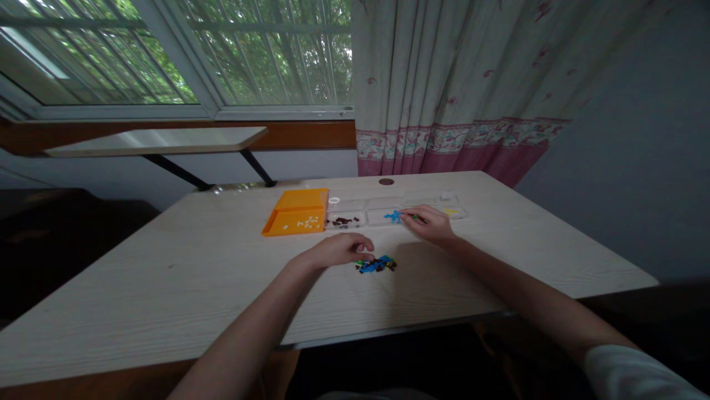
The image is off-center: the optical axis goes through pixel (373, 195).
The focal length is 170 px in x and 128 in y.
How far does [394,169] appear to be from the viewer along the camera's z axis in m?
0.751

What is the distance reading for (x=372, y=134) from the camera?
66.9 centimetres

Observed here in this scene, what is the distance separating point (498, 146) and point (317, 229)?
970 millimetres

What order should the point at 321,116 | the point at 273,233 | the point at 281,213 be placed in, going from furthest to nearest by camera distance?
the point at 321,116
the point at 281,213
the point at 273,233

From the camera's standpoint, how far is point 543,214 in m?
0.421

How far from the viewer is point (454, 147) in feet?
2.441

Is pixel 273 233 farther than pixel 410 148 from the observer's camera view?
No

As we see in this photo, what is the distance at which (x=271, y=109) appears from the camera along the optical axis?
67.3 centimetres

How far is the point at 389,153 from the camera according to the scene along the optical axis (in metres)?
0.680

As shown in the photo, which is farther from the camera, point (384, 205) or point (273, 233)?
point (384, 205)

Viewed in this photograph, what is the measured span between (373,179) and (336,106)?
41.5 centimetres

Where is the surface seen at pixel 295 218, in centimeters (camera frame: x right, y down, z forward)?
(-19.1, 7.4, 42.0)

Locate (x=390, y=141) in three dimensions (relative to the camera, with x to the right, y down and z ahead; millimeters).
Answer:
(67, -274, 640)

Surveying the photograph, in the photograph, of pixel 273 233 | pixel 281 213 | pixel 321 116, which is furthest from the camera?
pixel 321 116

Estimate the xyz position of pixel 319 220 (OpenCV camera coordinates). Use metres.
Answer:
(-0.129, 0.078, 0.411)

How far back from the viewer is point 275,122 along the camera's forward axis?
703 mm

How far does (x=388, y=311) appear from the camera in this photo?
25.5cm

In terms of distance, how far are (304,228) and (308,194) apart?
15.5 centimetres

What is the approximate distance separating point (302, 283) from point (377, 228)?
20.0 centimetres

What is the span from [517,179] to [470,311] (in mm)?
1023

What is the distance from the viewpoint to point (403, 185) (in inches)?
21.68

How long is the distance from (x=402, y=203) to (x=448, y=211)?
122 millimetres

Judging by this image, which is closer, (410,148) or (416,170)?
(410,148)
